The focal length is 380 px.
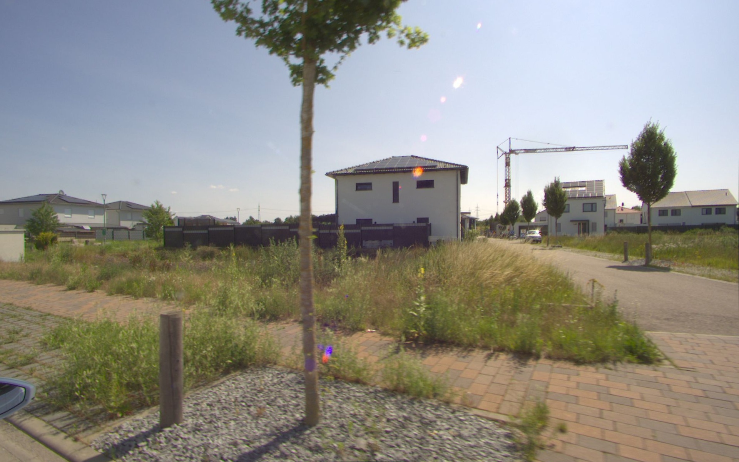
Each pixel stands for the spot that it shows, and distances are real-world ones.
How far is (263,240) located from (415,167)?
1379 cm

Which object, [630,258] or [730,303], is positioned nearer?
[730,303]

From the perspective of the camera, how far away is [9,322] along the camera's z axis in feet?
21.4

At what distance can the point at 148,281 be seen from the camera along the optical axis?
10.1 meters

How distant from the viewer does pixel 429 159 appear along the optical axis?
3367 cm

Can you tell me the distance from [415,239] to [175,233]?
2102 centimetres

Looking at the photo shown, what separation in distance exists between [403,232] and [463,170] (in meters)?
7.22

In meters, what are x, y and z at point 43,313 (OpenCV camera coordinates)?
(-6.14, 1.36, 7.11)

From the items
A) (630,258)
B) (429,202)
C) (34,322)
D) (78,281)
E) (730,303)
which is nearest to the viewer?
(34,322)

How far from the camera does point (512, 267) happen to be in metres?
7.74

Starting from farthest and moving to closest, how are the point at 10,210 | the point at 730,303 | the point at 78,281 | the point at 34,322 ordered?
the point at 10,210, the point at 78,281, the point at 730,303, the point at 34,322

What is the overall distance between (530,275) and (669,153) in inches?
556

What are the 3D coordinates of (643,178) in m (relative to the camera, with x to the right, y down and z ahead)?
(11.83, -2.46, 16.33)

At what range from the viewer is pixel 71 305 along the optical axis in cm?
786

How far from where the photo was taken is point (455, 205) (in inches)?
1212

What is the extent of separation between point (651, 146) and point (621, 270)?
20.8 ft

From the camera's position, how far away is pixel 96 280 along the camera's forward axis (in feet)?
33.4

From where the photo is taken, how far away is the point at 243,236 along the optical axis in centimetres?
3149

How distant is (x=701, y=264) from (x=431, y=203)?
18448 millimetres

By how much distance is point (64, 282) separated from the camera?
36.0 feet

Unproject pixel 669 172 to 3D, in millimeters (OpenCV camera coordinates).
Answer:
(12727, -2684, 16045)

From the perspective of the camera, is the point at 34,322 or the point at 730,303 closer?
the point at 34,322

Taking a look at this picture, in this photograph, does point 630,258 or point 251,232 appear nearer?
point 630,258
